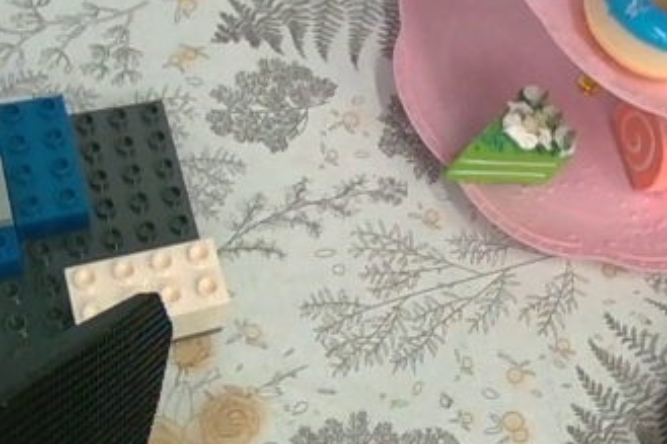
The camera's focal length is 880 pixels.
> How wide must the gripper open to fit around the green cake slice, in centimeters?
5.6
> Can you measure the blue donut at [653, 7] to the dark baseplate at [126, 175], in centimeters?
26.7
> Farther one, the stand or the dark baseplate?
stand
